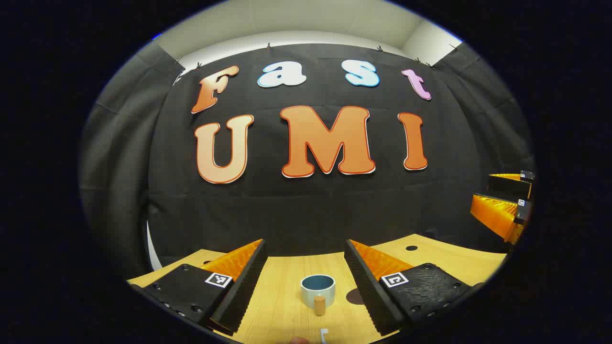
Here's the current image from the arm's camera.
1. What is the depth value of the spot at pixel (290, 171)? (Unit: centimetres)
~59.8 cm
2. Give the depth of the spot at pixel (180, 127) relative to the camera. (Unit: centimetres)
~57.9 cm
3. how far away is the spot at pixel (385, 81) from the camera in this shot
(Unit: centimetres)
~62.2 cm
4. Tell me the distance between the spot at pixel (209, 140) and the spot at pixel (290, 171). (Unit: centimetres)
~41.2 cm
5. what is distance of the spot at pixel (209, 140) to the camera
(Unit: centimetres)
~58.6 cm
